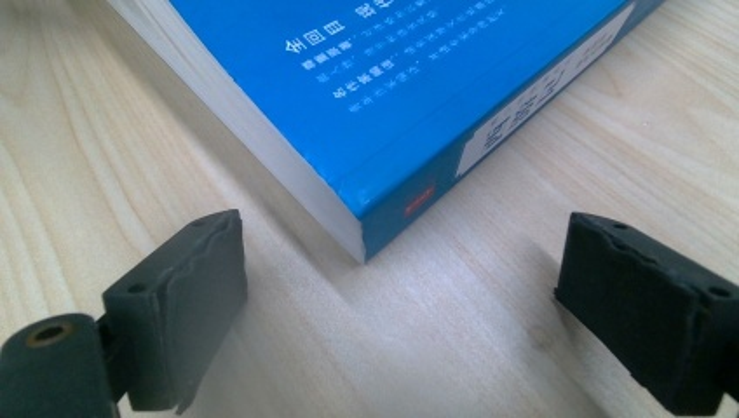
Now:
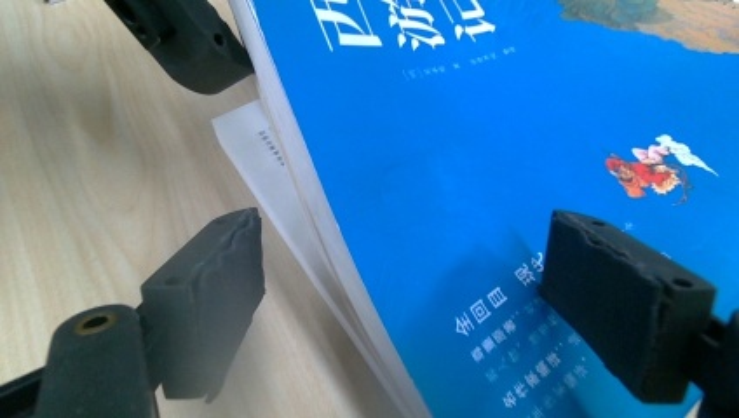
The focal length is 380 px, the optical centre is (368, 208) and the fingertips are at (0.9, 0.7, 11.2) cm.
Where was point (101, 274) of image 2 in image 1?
out of view
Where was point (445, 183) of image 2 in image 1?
out of view
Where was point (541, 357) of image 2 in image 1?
[375, 64]
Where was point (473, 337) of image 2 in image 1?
[304, 53]
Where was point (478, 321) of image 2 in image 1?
[312, 44]
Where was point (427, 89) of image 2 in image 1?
out of view
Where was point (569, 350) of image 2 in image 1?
[403, 58]
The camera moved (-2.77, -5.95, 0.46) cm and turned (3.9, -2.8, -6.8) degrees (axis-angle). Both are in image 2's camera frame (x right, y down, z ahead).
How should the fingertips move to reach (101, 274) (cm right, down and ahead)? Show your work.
Same point in image 1: out of view, so can't triangulate
Depth by eye ~ 13.6 cm
Right of the camera = (x - centre x) * depth / focal length = (101 - 368) * 13.6 / 380 = -9.6 cm
Down from the camera = (y - centre y) * depth / focal length = (274 - 208) * 13.6 / 380 = 2.4 cm
From the fingertips = (right, down, depth) - fingertips = (-9.6, 2.4, 13.6) - (0.9, 0.7, 11.2) = (-10.5, 1.7, 2.4) cm
Between the fingers? no
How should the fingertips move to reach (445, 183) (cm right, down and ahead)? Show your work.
Same point in image 1: out of view, so can't triangulate
Depth by eye ~ 10.3 cm
Right of the camera = (x - centre x) * depth / focal length = (445 - 368) * 10.3 / 380 = 2.1 cm
Down from the camera = (y - centre y) * depth / focal length = (183 - 208) * 10.3 / 380 = -0.7 cm
From the fingertips = (right, down, depth) - fingertips = (2.1, -0.7, 10.3) - (0.9, 0.7, 11.2) = (1.2, -1.4, -0.9) cm
Between the fingers? maybe
